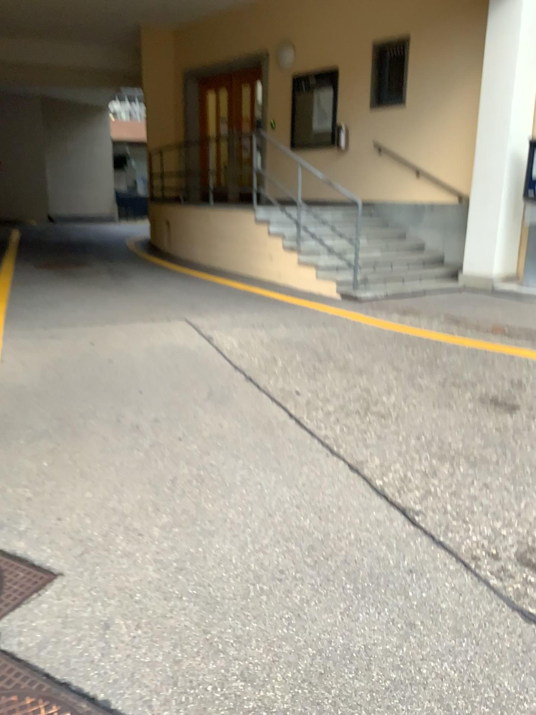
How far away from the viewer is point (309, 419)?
11.3 ft

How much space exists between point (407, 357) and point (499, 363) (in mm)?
702

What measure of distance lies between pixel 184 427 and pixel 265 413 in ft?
1.62

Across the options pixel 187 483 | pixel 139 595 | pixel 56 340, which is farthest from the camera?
pixel 56 340

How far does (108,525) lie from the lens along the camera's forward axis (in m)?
2.40

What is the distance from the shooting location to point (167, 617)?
192 cm

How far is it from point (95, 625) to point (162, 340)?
9.70 ft

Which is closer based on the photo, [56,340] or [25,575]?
[25,575]

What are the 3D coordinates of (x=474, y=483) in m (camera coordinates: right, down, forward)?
(0.97, 0.62, 2.78)

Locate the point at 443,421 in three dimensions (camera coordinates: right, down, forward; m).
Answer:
(1.03, 0.42, 3.45)

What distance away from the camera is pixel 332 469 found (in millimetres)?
2885

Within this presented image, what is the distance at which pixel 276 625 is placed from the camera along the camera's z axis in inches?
74.7

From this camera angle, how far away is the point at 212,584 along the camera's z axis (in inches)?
81.9

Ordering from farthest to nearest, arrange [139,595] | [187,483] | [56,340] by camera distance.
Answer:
[56,340]
[187,483]
[139,595]

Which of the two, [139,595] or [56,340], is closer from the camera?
[139,595]

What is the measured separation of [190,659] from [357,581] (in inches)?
26.2

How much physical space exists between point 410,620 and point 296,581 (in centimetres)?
41

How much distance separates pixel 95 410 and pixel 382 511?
181 cm

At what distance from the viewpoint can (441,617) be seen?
1.94 m

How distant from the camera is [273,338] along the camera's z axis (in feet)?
15.9

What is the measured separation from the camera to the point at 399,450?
10.2ft

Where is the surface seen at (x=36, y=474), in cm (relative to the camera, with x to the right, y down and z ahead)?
(-108, 58, 278)
